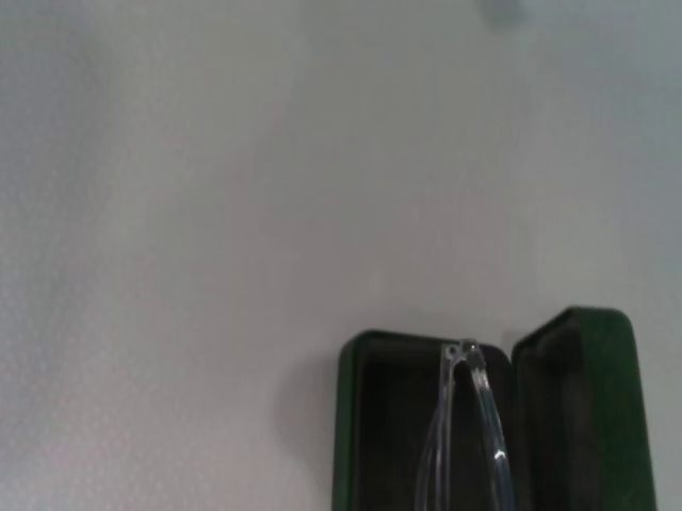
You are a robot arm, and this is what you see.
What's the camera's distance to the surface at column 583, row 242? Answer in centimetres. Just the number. 29.3
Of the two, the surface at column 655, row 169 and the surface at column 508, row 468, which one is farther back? surface at column 655, row 169
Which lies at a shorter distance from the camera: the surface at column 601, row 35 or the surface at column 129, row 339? surface at column 129, row 339
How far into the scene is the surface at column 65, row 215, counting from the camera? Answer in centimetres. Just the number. 21.0
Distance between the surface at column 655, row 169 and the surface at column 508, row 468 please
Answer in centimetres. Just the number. 18.8
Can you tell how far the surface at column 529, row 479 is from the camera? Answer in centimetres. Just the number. 21.9
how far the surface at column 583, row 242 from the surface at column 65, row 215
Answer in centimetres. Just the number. 21.4
